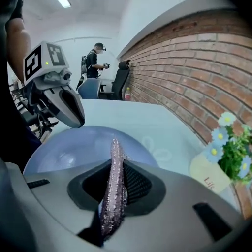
Depth reading at the spot at (105, 76)? I need it in inches.
87.5 inches
Tell me the distance between the spot at (138, 99) and the spot at (98, 133). I need it in inches.
34.0 inches
Find the depth of the spot at (109, 136). I need it in inches.
7.1 inches
